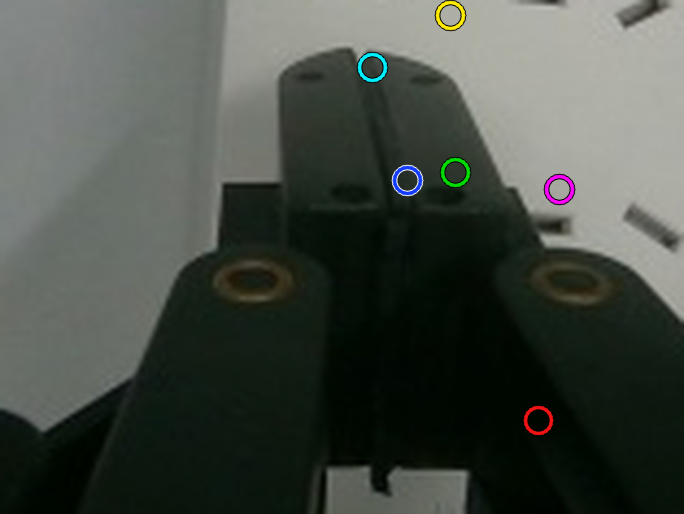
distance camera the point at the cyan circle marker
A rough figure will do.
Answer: 10 cm.
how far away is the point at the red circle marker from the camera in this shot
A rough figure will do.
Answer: 7 cm.
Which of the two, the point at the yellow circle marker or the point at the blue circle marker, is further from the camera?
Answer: The point at the yellow circle marker.
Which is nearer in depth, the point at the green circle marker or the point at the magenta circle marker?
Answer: The point at the green circle marker.
